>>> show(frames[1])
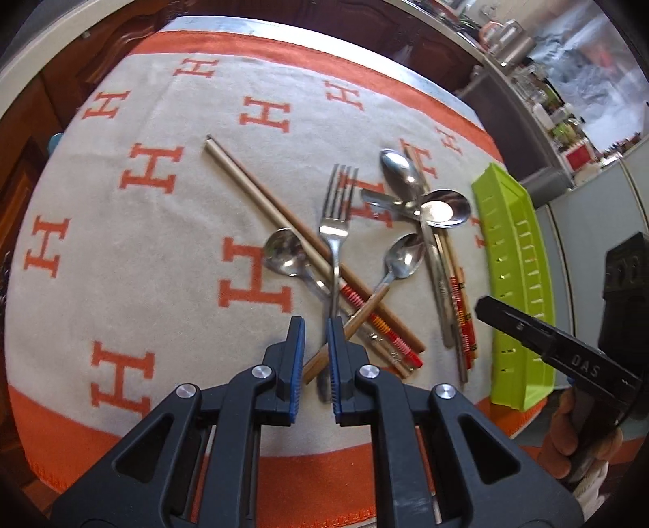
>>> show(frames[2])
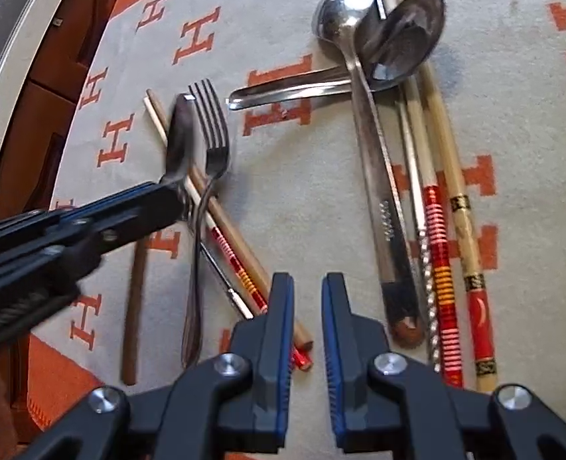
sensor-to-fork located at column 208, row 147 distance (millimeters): 224
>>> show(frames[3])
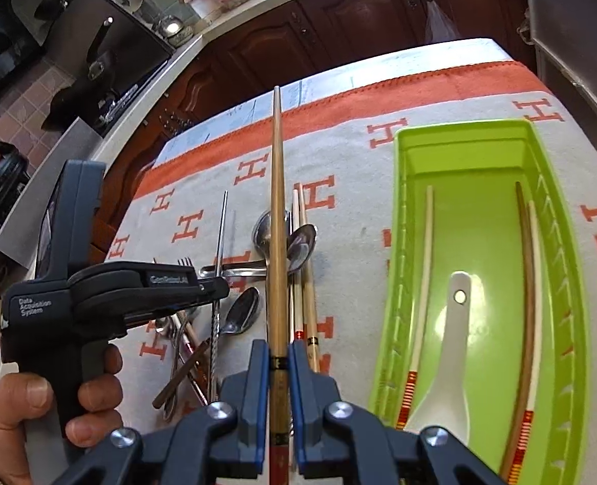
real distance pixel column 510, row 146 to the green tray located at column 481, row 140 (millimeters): 28
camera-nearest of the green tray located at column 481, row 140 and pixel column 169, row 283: pixel column 169, row 283
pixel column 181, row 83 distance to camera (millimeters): 793
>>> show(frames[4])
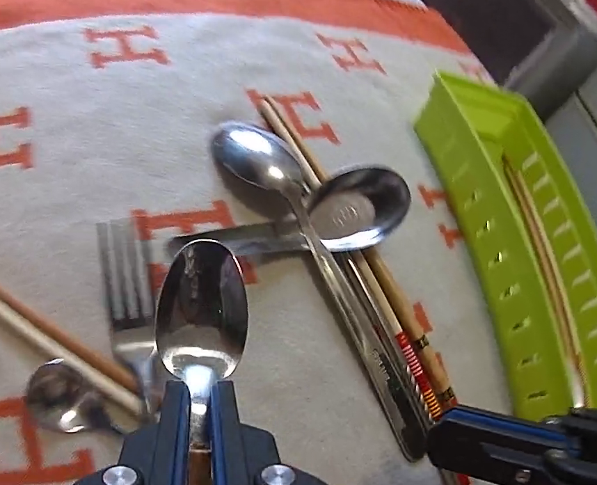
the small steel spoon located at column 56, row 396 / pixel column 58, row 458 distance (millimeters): 26
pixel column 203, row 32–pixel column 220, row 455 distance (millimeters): 270
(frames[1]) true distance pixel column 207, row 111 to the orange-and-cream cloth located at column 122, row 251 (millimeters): 140
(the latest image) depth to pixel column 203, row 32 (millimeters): 268
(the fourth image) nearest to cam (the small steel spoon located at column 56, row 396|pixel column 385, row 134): small steel spoon located at column 56, row 396
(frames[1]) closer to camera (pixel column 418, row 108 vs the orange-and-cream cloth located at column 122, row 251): orange-and-cream cloth located at column 122, row 251
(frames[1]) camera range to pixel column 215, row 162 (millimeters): 167
